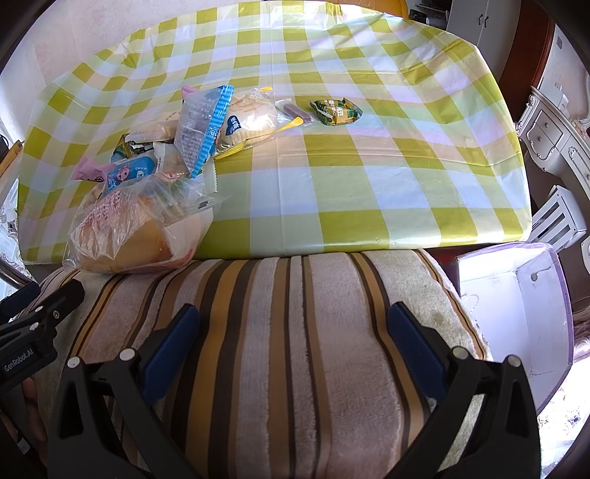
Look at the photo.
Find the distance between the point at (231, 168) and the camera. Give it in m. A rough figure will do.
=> 0.21 m.
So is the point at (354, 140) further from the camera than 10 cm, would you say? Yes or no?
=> Yes.
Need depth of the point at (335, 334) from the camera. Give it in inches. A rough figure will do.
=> 4 in.
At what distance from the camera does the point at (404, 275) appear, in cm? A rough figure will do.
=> 14 cm.
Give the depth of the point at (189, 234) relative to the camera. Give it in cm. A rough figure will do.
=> 13 cm.
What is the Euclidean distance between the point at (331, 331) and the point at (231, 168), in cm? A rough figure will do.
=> 18 cm.
